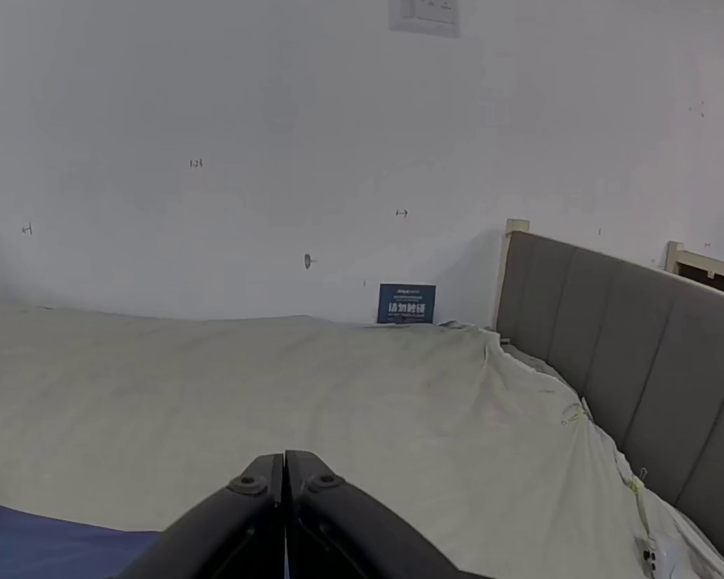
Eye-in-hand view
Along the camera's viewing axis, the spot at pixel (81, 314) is 101cm out.
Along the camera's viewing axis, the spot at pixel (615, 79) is 114cm out.
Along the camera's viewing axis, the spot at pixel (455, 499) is 48cm out.
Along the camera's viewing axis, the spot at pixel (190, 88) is 99cm out.
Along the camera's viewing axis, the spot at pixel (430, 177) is 115cm out.
